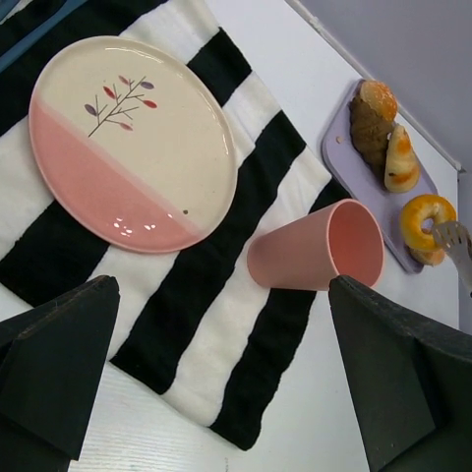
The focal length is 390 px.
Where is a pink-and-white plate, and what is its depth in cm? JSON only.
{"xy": [132, 142], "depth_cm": 35.7}
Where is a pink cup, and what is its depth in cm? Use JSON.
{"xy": [289, 248], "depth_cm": 37.3}
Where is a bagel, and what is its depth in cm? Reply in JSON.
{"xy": [425, 206], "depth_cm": 59.9}
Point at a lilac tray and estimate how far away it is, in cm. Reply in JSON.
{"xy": [346, 164], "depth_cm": 58.9}
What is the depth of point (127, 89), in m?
0.362
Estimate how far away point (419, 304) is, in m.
0.670
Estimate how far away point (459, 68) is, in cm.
66.3
